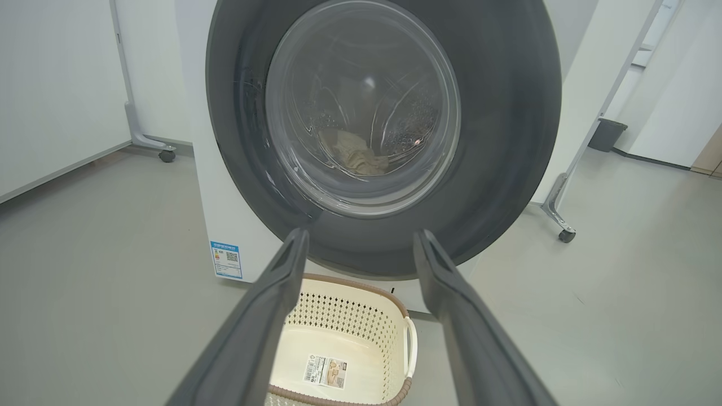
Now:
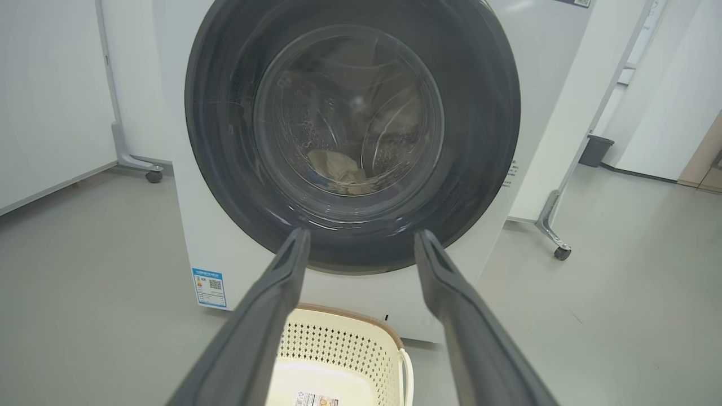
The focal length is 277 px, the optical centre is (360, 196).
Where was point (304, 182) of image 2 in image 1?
[315, 161]
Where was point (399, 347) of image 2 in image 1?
[404, 315]
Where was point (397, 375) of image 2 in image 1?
[402, 342]
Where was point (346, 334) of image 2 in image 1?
[355, 303]
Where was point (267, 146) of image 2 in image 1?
[280, 124]
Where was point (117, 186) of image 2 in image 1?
[132, 165]
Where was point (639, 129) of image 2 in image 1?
[654, 113]
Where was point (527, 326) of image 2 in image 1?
[527, 304]
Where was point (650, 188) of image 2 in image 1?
[662, 174]
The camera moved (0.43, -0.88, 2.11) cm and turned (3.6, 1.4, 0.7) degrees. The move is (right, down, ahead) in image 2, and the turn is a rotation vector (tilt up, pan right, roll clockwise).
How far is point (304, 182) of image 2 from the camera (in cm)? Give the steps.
In image 1: (315, 161)
Lens distortion: small
With the camera's turn undone = (315, 161) rotated by (-3.6, -1.4, -0.7) degrees = (308, 179)
Disparity in x = 308 − 304 = 4 px, too small to triangulate
Depth ≈ 50.4 cm
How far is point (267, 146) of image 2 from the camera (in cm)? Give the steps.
In image 1: (280, 124)
Lens distortion: small
With the camera's turn undone = (280, 124) rotated by (-3.6, -1.4, -0.7) degrees = (273, 143)
Disparity in x = 273 − 267 = 6 px, too small to triangulate
Depth ≈ 46.1 cm
